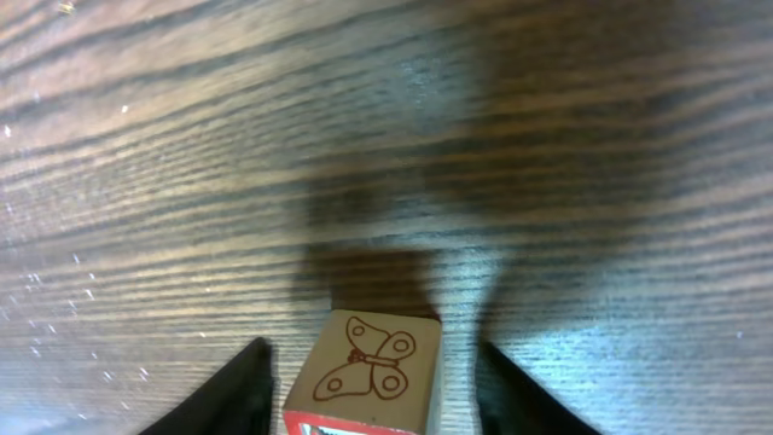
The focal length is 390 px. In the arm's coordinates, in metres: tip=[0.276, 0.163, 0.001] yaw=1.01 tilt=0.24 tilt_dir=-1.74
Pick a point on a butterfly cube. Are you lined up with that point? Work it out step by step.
Butterfly cube: pixel (368, 382)
Spot straight below the gripper: (382, 359)
Gap right in the picture ≈ -0.001 m
Gap up in the picture ≈ 0.005 m, ignoring height (the point only appears below the landing spot because of the viewpoint)
Picture right, in the arm's axes = (cos(yaw), sin(yaw)) = (cos(1.01), sin(1.01)) = (0.532, 0.847)
Picture up, in the arm's axes = (-sin(yaw), cos(yaw)) = (-0.847, 0.532)
Move = gap right × picture right + gap up × picture up = -0.001 × (0.532, 0.847) + 0.005 × (-0.847, 0.532) = (-0.005, 0.002) m
Target = tip + move = (0.276, 0.163) + (-0.005, 0.002) = (0.271, 0.165) m
Distance to move = √((-0.005)² + 0.002²) = 0.005 m
Lined up (within 0.02 m)? 0.005 < 0.02, so yes
